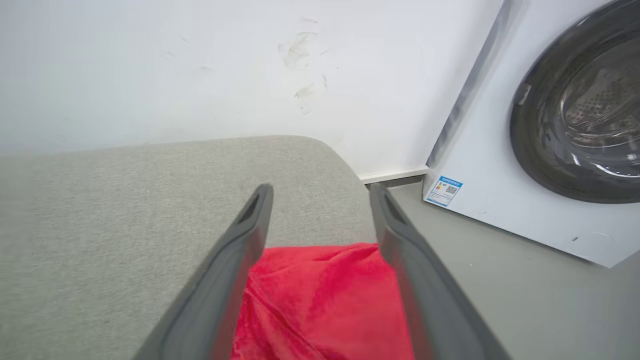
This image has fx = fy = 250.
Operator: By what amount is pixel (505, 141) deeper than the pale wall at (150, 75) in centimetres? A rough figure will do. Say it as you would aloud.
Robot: twenty-two centimetres
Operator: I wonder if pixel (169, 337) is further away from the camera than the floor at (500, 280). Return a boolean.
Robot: false
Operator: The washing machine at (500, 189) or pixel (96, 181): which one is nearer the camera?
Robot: pixel (96, 181)
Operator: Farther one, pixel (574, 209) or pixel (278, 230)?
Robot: pixel (574, 209)
